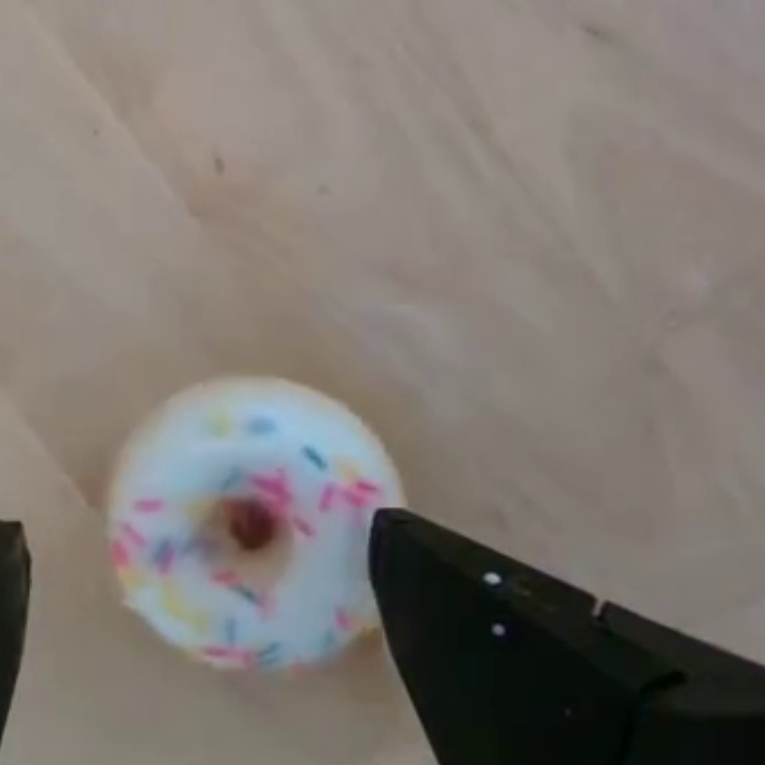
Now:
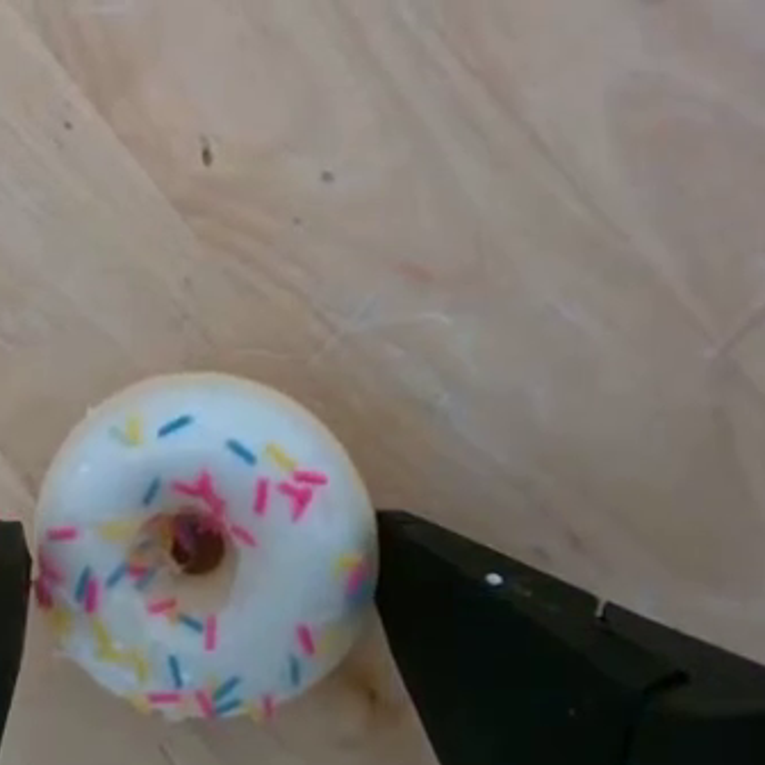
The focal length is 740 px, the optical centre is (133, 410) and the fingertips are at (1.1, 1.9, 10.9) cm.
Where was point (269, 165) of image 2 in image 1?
[273, 176]
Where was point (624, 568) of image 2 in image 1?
[564, 525]
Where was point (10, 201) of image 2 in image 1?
[41, 202]
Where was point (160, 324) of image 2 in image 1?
[175, 312]
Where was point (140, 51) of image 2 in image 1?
[160, 70]
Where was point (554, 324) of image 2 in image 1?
[513, 320]
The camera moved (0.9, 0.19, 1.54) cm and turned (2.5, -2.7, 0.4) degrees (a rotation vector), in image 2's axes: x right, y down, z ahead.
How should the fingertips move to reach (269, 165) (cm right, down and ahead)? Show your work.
In image 1: (273, 176)
Lens distortion: small
Without the rotation = (273, 176) rotated by (-2.5, 2.7, -0.4) degrees = (306, 208)
Parallax in y = 208 - 165 = 43 px
Pixels from centre = 208 - 410 = -202 px
Depth = (focal length × move down - pixels from centre × move ahead) / parallax = (740 × 0.19 - (-202) × 1.54) / 43 = (140.6 - (-311.08)) / 43 = 451.68 / 43 = 10.5 cm
Right of the camera = (x - centre x) × depth / focal length = (269 - 133) × 10.5 / 740 = 1.9 cm
Down from the camera = (y - centre y) × depth / focal length = (165 - 410) × 10.5 / 740 = -3.5 cm
Offset = (right, down, depth) - fingertips = (1.9, -3.5, 10.5) - (1.1, 1.9, 10.9) = (0.8, -5.4, -0.4) cm
Between the fingers? no
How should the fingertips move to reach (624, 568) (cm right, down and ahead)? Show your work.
In image 1: (564, 525)
Lens distortion: small
Without the rotation = (564, 525) rotated by (-2.5, 2.7, -0.4) degrees = (617, 559)
Parallax in y = 559 - 568 = -9 px, too small to triangulate
Depth by eye ≈ 9.4 cm
Right of the camera = (x - centre x) × depth / focal length = (624 - 133) × 9.4 / 740 = 6.2 cm
Down from the camera = (y - centre y) × depth / focal length = (568 - 410) × 9.4 / 740 = 2.0 cm
Offset = (right, down, depth) - fingertips = (6.2, 2.0, 9.4) - (1.1, 1.9, 10.9) = (5.1, 0.1, -1.5) cm
Between the fingers? no
